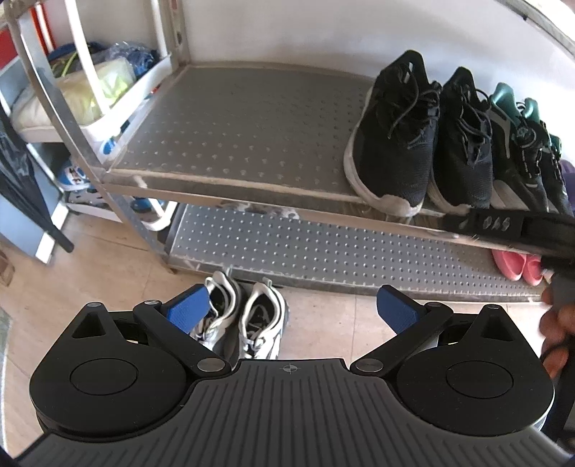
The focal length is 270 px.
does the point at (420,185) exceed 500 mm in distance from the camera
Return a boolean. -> false
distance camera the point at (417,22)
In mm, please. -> 309 mm or so.
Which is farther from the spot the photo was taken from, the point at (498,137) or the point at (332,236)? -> The point at (332,236), by depth.
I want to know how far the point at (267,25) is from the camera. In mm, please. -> Its depth is about 359 mm.
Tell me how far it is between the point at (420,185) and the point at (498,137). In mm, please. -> Approximately 191 mm.
